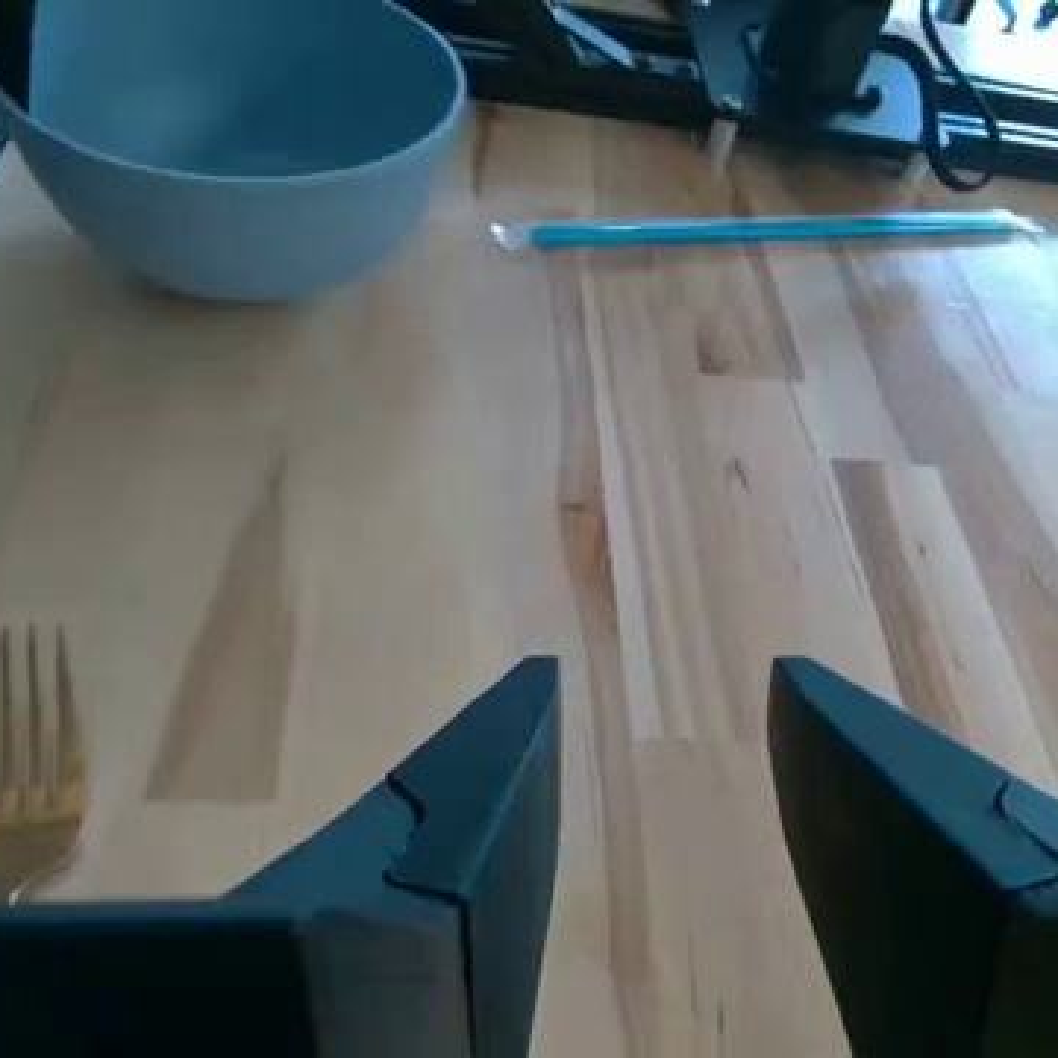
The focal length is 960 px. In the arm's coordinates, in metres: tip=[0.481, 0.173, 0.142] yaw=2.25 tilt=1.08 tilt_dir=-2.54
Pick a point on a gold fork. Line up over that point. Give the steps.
Gold fork: at (24, 792)
Spot straight below the gripper: (553, 1019)
Gap right in the image ≈ -0.127 m
Gap up in the image ≈ 0.042 m
Image right, in the arm's axes = (cos(yaw), sin(yaw)) = (cos(2.25), sin(2.25)) = (-0.628, 0.778)
Image up, in the arm's axes = (-sin(yaw), cos(yaw)) = (-0.778, -0.628)
Move = gap right × image right + gap up × image up = -0.127 × (-0.628, 0.778) + 0.042 × (-0.778, -0.628) = (0.047, -0.125) m
Target = tip + move = (0.481, 0.173) + (0.047, -0.125) = (0.528, 0.048) m
Distance to move = √(0.047² + (-0.125)²) = 0.134 m
Lined up to begin with (within 0.02 m)? 0.134 ≥ 0.02, so no
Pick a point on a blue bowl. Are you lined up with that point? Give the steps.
Blue bowl: at (233, 127)
Spot straight below the gripper: (553, 1019)
Gap right in the image ≈ -0.136 m
Gap up in the image ≈ 0.298 m
Image right, in the arm's axes = (cos(yaw), sin(yaw)) = (cos(2.25), sin(2.25)) = (-0.628, 0.778)
Image up, in the arm's axes = (-sin(yaw), cos(yaw)) = (-0.778, -0.628)
Move = gap right × image right + gap up × image up = -0.136 × (-0.628, 0.778) + 0.298 × (-0.778, -0.628) = (-0.146, -0.293) m
Target = tip + move = (0.481, 0.173) + (-0.146, -0.293) = (0.335, -0.120) m
Distance to move = √((-0.146)² + (-0.293)²) = 0.327 m
Lined up (within 0.02 m)? 0.327 ≥ 0.02, so no
